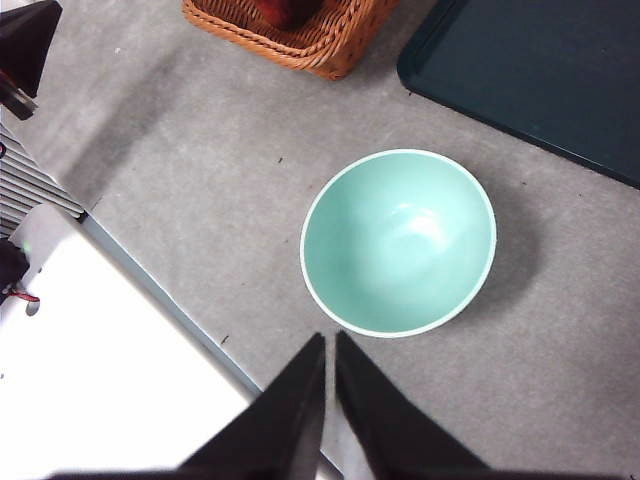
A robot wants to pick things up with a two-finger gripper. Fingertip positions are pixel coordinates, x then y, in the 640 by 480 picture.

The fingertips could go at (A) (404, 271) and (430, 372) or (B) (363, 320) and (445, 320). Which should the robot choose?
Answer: A

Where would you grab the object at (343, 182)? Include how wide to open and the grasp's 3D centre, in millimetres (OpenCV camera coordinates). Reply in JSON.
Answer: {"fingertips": [[410, 141], [420, 228]], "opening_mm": 68, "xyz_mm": [61, -38, 312]}

